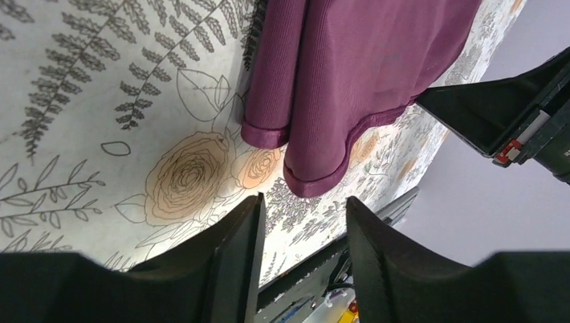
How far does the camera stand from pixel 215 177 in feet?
0.47

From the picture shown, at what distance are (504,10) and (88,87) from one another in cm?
53.3

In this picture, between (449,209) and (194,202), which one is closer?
(194,202)

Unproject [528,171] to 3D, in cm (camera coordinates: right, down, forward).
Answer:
(48.2, 2.0, 64.7)

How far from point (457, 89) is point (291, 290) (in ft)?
0.79

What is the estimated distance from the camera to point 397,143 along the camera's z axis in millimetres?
364

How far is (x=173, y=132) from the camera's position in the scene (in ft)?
0.37

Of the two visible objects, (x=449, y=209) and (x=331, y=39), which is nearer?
(x=331, y=39)

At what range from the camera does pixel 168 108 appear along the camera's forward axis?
10.5cm

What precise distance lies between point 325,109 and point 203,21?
0.06m

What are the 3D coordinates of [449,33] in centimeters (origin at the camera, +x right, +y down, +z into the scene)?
(12.9, -10.0, 25.8)

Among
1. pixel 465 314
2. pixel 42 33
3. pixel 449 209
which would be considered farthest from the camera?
pixel 449 209

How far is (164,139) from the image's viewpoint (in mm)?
110

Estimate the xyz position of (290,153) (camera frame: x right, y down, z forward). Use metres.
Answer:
(0.003, -0.003, 0.150)

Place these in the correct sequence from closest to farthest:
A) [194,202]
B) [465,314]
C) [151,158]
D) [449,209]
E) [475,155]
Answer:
[465,314]
[151,158]
[194,202]
[475,155]
[449,209]

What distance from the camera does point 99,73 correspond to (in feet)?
0.28

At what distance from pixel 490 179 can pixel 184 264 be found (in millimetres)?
761

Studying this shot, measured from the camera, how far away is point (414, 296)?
4.8 cm

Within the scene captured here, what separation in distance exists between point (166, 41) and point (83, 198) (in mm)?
49

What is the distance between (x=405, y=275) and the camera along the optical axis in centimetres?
5.5

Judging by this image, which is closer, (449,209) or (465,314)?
(465,314)

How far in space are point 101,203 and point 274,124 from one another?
63 millimetres

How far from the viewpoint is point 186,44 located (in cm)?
9.7
